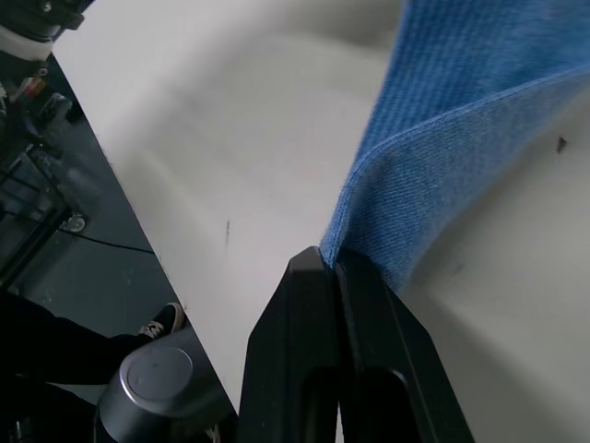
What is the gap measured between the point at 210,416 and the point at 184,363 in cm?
5.4

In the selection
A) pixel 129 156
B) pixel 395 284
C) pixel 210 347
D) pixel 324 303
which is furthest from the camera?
pixel 129 156

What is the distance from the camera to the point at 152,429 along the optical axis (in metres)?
0.304

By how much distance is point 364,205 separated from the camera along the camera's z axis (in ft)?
0.284

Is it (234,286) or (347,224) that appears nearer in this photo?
(347,224)

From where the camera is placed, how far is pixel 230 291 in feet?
0.578

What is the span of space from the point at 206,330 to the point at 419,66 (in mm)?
141

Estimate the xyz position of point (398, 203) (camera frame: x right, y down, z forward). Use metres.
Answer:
(0.025, -0.004, 0.088)

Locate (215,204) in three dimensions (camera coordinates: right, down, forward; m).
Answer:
(-0.046, -0.009, 0.210)

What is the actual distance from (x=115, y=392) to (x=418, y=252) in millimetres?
324

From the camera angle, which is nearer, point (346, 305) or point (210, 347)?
point (346, 305)

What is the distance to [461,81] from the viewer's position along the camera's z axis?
96mm

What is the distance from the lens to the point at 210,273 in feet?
0.613

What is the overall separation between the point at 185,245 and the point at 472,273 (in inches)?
5.86

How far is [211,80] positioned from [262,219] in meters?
0.145

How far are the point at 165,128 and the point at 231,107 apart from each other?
0.203ft

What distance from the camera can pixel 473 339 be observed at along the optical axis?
0.355 ft

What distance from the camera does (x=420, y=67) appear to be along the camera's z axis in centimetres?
9.7

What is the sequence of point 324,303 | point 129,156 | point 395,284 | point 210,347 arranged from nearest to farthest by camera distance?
point 324,303 < point 395,284 < point 210,347 < point 129,156

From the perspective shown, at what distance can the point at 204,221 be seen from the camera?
0.208 m

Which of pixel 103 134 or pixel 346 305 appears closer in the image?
pixel 346 305

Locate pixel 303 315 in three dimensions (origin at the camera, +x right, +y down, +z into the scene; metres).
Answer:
(0.002, 0.017, 0.066)

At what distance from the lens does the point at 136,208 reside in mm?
244
